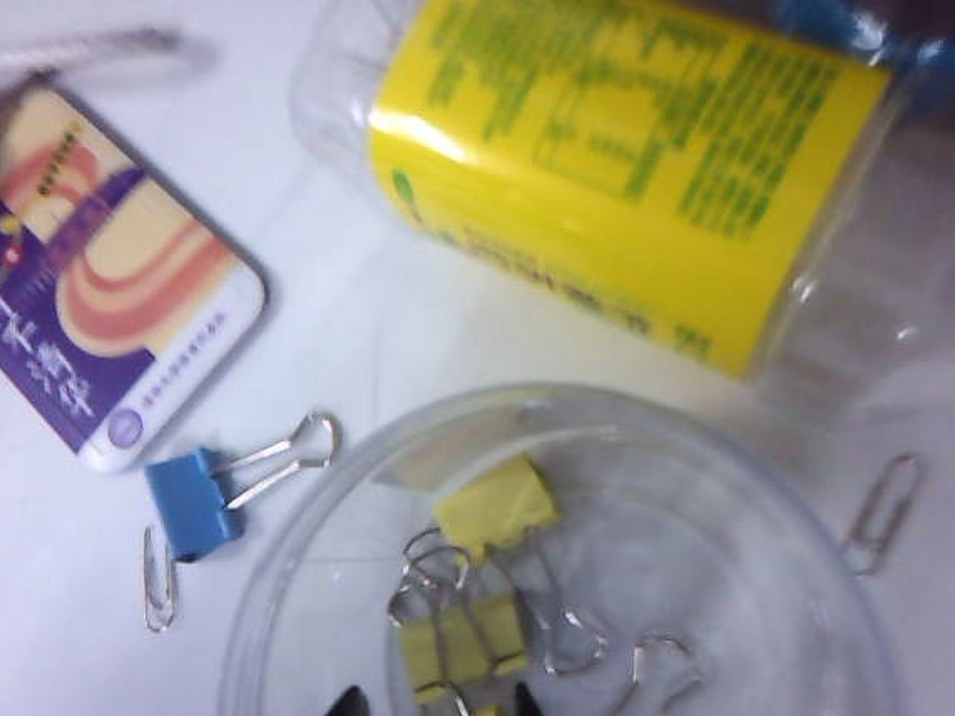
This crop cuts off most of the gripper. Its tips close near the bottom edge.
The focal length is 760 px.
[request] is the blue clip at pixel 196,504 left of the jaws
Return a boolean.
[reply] true
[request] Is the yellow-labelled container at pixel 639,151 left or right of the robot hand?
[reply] right
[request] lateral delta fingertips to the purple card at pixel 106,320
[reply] 10.7 cm left
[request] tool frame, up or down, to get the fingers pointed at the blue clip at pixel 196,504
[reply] down
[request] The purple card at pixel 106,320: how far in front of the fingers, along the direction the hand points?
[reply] 12.8 cm
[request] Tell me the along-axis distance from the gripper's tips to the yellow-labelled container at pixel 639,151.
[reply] 7.2 cm
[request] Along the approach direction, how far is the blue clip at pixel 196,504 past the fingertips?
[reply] 8.6 cm
